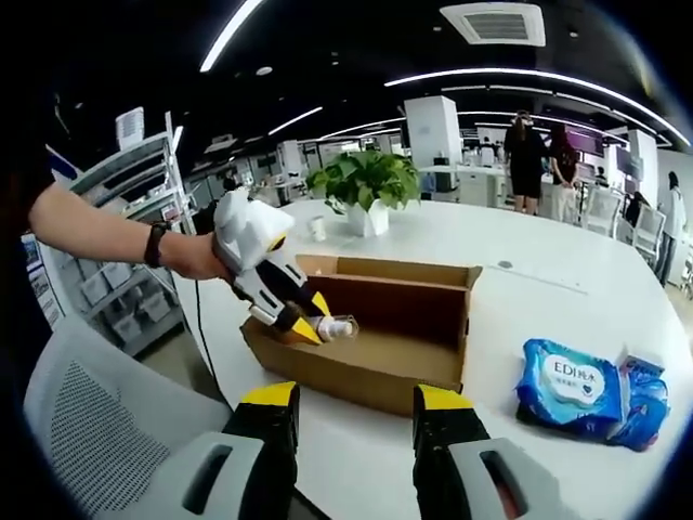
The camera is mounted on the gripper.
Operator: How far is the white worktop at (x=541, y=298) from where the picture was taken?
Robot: 35.3 centimetres.
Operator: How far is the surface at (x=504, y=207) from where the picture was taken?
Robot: 255.8 centimetres.
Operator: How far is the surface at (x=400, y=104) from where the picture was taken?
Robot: 453.2 centimetres.
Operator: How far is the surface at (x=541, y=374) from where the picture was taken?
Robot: 19.3 centimetres.
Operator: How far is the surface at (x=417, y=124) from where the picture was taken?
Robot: 446.9 centimetres.
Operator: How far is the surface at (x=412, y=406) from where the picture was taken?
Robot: 21.3 centimetres.
